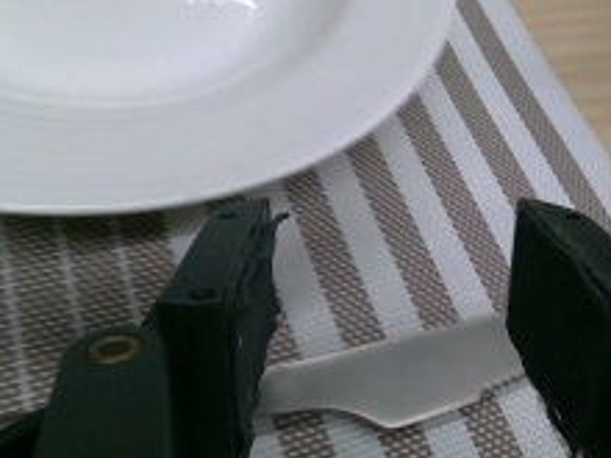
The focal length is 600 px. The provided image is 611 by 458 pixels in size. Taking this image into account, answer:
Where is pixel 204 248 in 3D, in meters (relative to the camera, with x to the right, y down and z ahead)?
(-0.015, 0.003, 0.089)

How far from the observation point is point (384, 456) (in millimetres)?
140

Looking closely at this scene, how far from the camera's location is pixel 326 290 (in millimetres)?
158

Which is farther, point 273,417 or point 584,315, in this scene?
point 273,417

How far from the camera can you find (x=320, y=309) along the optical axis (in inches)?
6.08

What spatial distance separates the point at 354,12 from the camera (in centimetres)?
17.1

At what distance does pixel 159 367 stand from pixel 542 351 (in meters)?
0.056

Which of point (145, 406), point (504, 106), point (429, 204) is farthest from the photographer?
point (504, 106)

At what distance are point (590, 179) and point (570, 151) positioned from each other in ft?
0.039

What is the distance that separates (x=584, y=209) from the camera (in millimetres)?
189

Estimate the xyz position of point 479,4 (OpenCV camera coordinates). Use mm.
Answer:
(68, -88, 228)

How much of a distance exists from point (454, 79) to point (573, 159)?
1.94 inches

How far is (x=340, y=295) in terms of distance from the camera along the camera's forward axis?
6.20 inches

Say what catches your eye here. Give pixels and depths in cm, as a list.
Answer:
- white plate (90, 40): 17.7 cm
- flat silver knife (387, 378): 14.9 cm
- striped placemat (409, 184): 18.0 cm

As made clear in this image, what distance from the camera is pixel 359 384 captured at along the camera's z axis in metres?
0.146

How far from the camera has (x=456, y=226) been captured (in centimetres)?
17.6

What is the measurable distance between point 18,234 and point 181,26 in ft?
0.264

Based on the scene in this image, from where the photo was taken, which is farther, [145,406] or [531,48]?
[531,48]
